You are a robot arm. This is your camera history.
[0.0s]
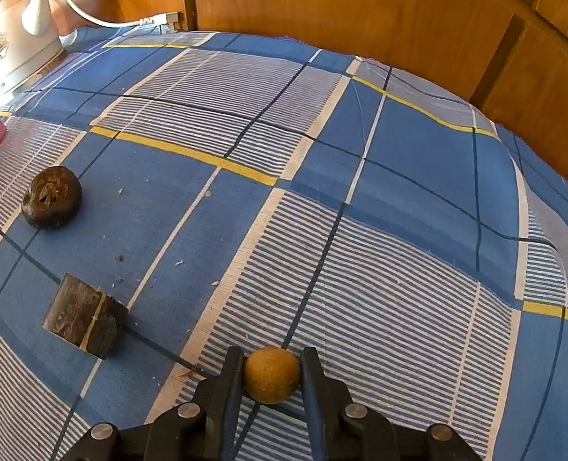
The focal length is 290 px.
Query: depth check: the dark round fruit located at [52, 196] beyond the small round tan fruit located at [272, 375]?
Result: yep
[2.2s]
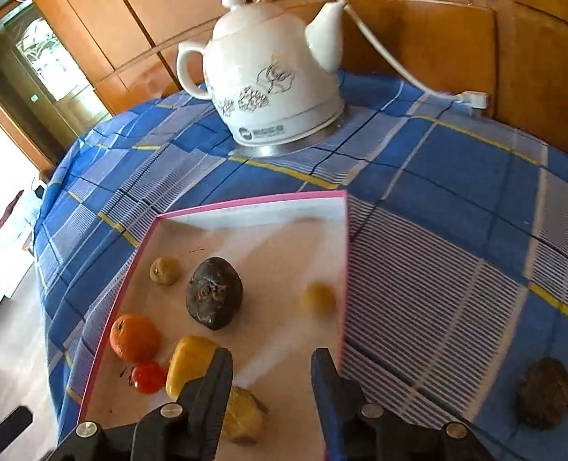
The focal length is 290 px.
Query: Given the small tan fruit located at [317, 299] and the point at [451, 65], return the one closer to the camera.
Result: the small tan fruit located at [317, 299]
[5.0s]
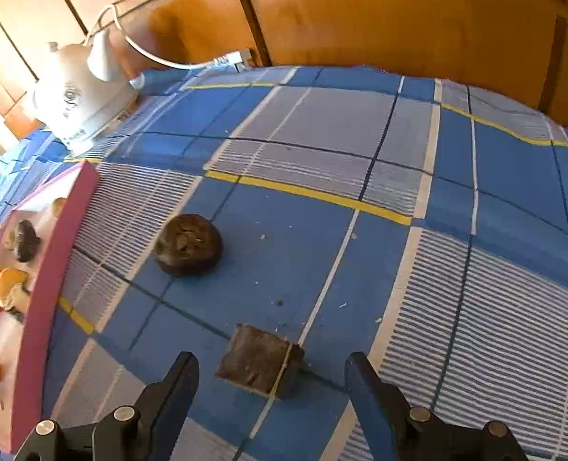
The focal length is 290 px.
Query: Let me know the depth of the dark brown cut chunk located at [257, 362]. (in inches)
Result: about 4.2 in
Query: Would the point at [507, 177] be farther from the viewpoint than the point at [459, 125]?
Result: nope
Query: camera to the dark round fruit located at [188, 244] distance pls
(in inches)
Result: about 6.6 in
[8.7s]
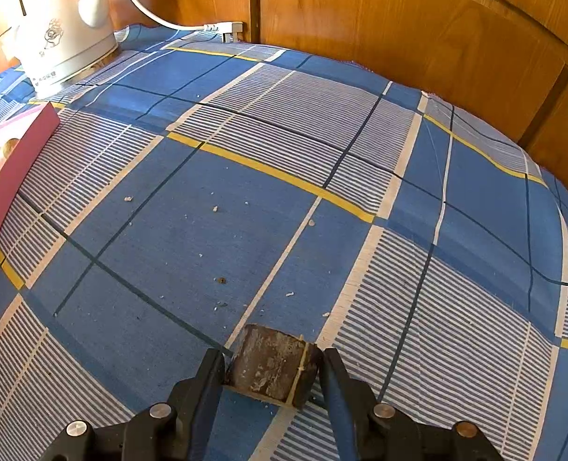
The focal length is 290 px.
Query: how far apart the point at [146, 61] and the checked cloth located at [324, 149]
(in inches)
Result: about 11.0 in
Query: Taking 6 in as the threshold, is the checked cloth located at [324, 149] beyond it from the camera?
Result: yep
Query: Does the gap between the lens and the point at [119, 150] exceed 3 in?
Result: yep
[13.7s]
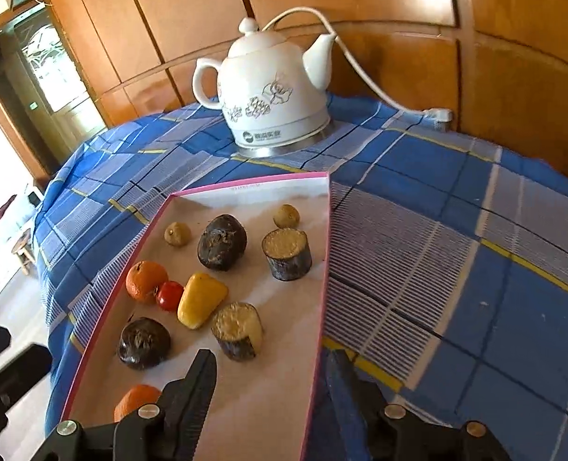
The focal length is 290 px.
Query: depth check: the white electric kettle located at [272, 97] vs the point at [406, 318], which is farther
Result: the white electric kettle located at [272, 97]
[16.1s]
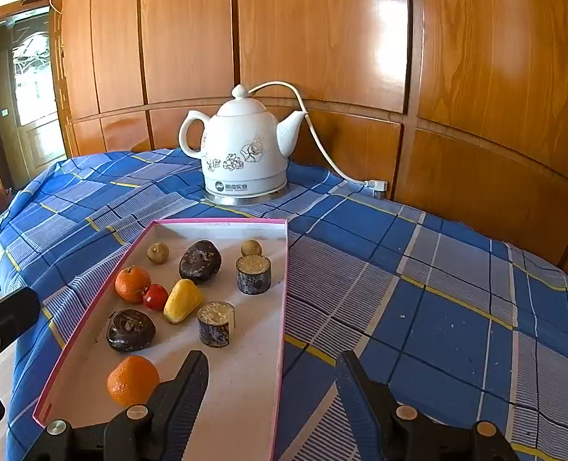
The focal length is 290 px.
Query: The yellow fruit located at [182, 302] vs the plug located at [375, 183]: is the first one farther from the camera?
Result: nope
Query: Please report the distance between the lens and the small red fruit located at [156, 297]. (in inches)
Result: about 10.0 in
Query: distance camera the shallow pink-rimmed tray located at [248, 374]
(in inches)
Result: about 8.1 in
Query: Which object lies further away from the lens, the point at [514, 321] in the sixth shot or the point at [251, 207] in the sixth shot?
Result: the point at [251, 207] in the sixth shot
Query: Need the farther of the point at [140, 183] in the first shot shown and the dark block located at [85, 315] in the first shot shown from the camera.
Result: the point at [140, 183] in the first shot shown
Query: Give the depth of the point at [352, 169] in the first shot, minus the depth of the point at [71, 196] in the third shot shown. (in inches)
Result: -2.0 in
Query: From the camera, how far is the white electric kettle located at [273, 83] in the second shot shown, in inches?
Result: about 10.2 in
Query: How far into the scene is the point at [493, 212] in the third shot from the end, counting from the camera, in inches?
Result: about 7.4 in
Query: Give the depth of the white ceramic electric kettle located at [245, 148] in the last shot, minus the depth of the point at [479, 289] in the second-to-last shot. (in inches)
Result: 9.6 in
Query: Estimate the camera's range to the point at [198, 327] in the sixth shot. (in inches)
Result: about 9.7 in
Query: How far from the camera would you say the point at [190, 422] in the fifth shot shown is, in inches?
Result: about 2.7 in
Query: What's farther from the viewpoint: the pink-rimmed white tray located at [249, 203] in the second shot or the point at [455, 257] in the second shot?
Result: the pink-rimmed white tray located at [249, 203] in the second shot
